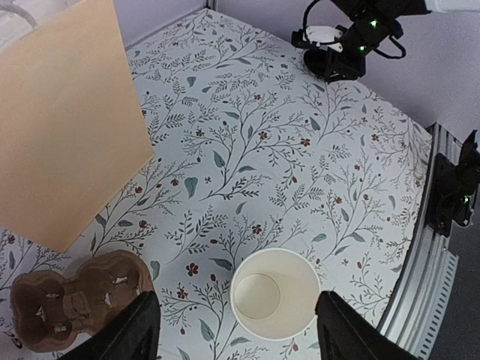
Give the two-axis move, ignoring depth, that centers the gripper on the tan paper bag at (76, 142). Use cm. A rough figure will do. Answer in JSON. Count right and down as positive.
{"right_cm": -17, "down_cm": -2}

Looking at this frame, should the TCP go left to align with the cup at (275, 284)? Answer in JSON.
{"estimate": false}

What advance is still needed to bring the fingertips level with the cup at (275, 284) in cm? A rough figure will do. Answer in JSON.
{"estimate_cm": 16}

